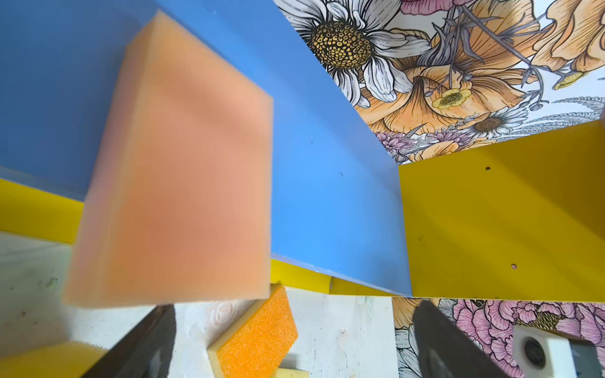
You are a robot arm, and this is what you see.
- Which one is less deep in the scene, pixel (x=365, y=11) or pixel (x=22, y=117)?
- pixel (x=22, y=117)
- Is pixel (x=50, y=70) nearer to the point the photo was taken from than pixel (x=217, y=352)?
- yep
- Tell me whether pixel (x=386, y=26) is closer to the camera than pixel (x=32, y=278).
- nope
